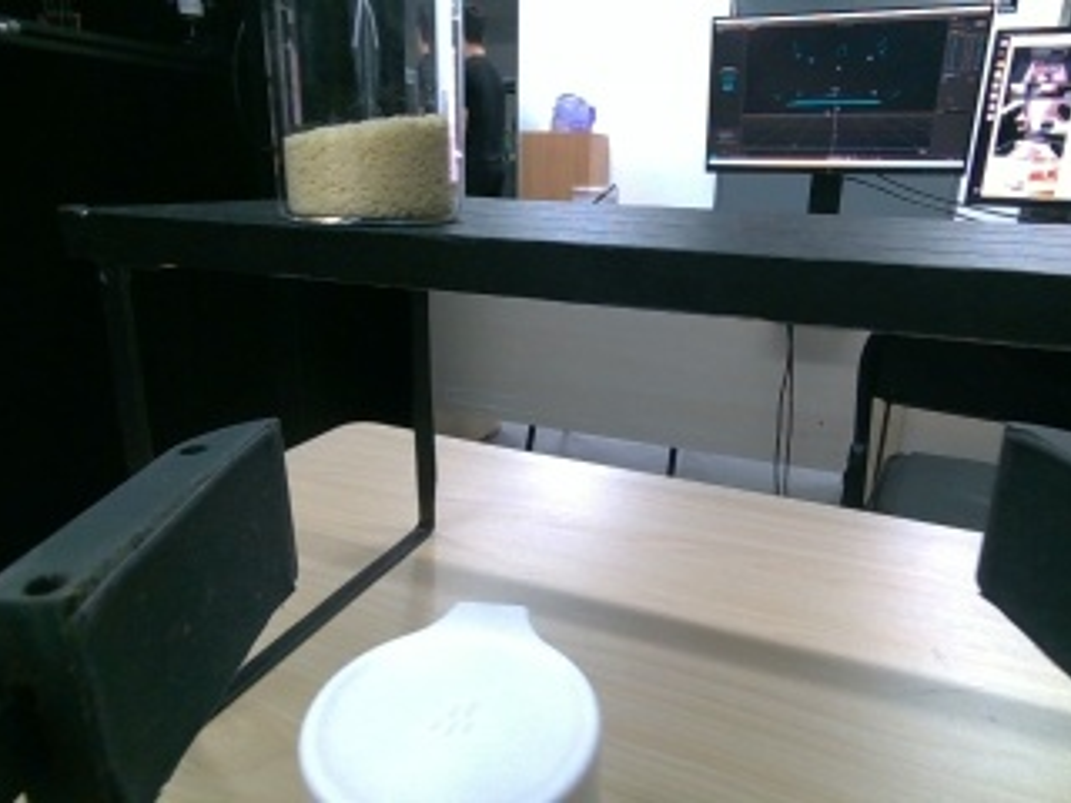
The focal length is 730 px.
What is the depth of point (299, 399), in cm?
144.5
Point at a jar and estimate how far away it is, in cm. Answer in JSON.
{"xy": [363, 55], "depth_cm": 20.4}
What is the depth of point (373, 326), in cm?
148.0
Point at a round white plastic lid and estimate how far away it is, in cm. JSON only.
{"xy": [453, 717], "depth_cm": 14.4}
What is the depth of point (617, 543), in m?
0.476
